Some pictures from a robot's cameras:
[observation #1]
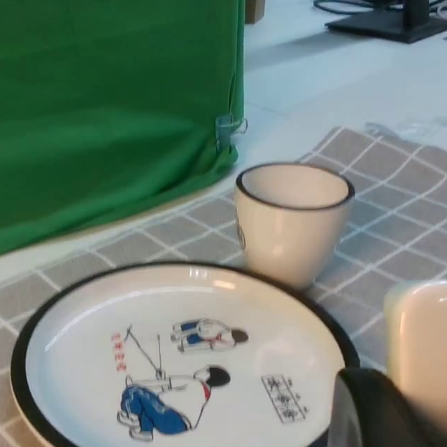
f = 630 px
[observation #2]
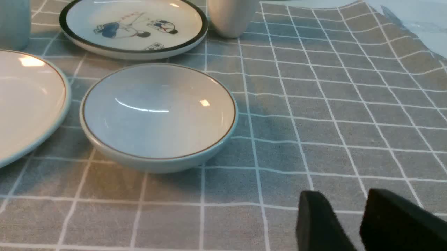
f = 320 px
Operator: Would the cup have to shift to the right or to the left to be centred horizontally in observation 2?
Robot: right
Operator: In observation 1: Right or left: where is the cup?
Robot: right
